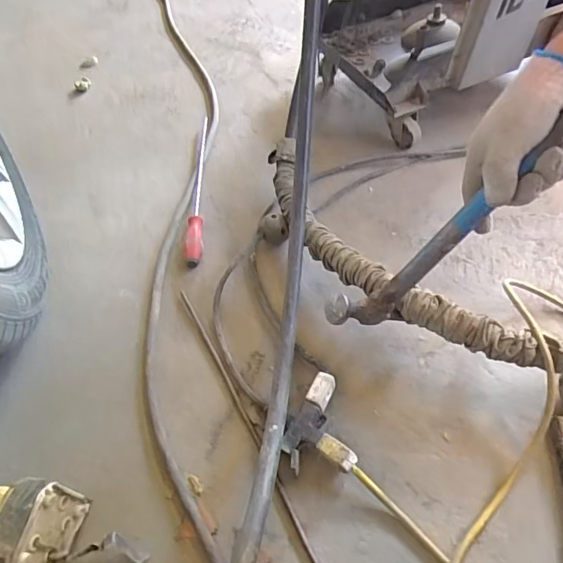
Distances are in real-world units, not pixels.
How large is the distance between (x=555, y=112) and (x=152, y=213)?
59.2 cm

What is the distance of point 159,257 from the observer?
0.722m

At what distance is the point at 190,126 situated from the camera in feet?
3.209

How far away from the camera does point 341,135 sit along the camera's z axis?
91.2cm

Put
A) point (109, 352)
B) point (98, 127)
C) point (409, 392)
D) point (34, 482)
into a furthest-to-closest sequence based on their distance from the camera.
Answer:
point (98, 127) → point (109, 352) → point (409, 392) → point (34, 482)

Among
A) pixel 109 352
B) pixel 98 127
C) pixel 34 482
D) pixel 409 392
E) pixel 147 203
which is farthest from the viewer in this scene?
pixel 98 127

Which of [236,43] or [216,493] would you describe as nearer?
[216,493]

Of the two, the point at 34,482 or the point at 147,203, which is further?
the point at 147,203

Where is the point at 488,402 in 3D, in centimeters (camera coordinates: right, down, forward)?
(23.2, 13.7, 54.2)

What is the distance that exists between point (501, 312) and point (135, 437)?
1.549 ft

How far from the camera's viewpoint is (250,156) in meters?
0.883

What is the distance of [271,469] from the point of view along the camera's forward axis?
471mm

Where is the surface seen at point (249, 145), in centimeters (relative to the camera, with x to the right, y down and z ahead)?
(-6.0, -25.4, 90.1)

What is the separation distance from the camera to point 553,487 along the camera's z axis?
473mm

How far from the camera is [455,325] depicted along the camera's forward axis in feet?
1.707

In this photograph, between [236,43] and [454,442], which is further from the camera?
[236,43]

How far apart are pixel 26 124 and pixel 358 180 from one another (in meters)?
0.715

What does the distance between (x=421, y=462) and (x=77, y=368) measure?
429 mm

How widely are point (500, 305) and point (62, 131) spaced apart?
2.875ft

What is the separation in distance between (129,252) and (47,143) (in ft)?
1.255

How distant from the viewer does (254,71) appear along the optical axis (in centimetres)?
110.0

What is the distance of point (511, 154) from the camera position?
0.382m

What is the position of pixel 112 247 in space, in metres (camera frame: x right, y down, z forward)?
(-0.267, -0.054, 0.763)
